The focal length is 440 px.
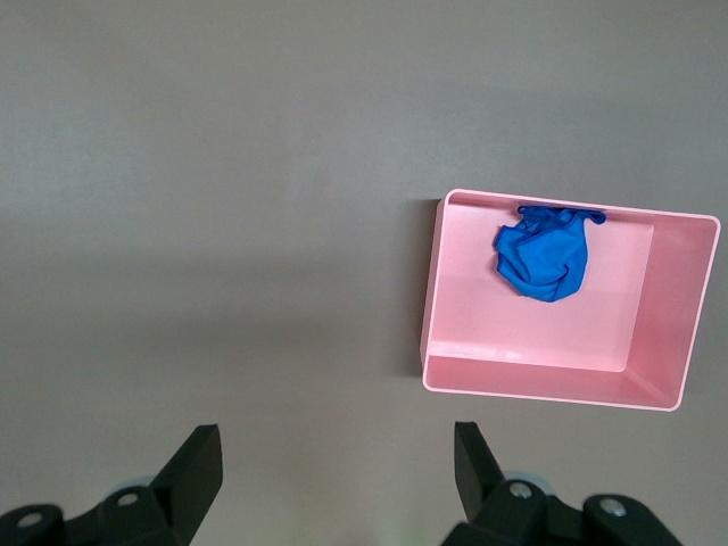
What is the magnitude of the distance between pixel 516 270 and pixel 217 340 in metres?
0.424

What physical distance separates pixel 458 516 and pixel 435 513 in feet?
0.123

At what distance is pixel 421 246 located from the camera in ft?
1.989

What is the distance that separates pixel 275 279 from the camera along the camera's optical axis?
611 mm

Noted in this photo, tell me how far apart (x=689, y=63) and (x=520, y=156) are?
0.246 metres

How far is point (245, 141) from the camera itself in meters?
0.581

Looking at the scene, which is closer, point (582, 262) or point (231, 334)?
point (582, 262)

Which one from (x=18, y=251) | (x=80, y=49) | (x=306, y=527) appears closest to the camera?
(x=80, y=49)

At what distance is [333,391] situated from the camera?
639 millimetres

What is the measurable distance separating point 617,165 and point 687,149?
0.097 m

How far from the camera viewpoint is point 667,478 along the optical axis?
26.23 inches

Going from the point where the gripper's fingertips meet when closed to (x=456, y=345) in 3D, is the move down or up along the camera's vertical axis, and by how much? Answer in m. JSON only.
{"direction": "down", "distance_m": 0.041}

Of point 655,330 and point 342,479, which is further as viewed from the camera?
point 342,479

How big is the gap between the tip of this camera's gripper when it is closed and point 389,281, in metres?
0.455

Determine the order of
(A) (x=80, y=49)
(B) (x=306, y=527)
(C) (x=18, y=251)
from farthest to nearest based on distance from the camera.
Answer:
(B) (x=306, y=527)
(C) (x=18, y=251)
(A) (x=80, y=49)

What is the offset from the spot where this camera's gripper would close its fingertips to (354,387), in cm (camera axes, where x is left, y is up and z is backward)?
(0.7, -10.3, -47.4)

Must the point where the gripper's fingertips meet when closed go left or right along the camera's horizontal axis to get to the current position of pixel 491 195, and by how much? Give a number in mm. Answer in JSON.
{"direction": "right", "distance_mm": 153}

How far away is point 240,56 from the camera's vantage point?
0.564 m

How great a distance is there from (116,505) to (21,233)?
65.5 cm

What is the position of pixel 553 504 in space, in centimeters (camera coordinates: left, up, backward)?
(-4.6, -5.6, -10.7)

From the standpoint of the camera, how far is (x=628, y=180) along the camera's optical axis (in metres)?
0.594

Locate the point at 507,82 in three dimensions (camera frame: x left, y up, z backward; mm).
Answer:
(-185, 251, -572)

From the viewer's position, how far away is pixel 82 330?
0.621m

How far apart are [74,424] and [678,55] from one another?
0.982 metres

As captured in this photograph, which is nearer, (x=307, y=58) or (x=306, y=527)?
(x=307, y=58)

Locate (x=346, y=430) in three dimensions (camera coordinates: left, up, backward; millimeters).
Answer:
(30, -230, -649)

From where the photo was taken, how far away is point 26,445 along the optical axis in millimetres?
649
